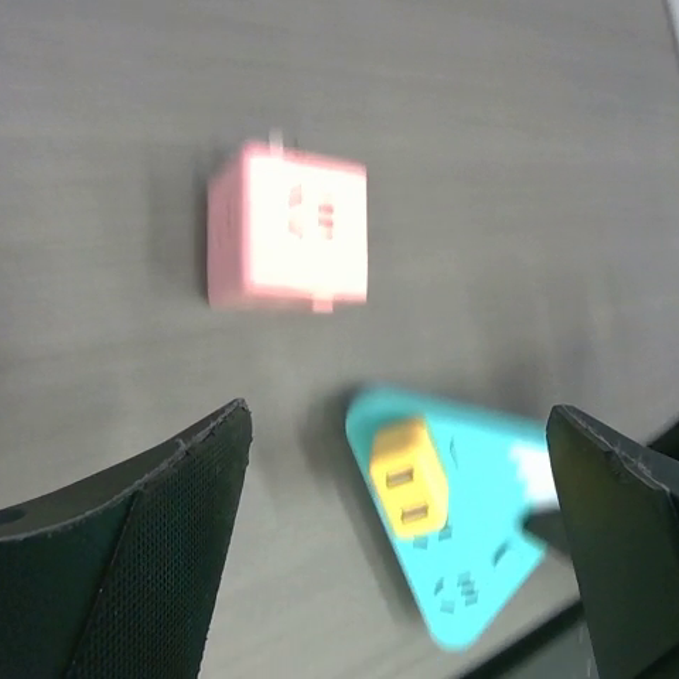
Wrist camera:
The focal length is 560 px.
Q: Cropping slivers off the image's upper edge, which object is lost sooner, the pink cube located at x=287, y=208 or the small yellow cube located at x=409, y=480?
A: the pink cube
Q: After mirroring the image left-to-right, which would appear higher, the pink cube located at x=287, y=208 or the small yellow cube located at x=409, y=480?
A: the pink cube
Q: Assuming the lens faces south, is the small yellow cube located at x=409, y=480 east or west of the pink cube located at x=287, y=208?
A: west
